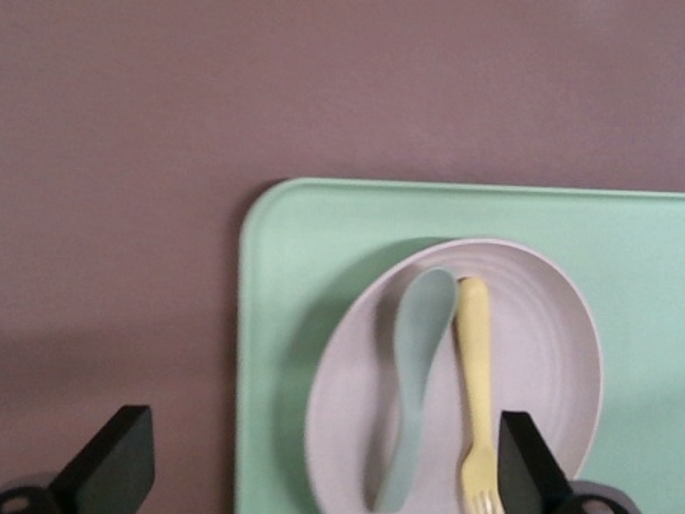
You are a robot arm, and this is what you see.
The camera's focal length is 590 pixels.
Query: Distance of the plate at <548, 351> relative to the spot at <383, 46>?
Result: 21.4 centimeters
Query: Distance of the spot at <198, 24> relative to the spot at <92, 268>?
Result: 12.9 centimeters
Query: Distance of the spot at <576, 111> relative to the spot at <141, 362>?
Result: 30.3 centimeters
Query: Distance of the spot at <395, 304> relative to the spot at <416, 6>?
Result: 17.0 centimeters
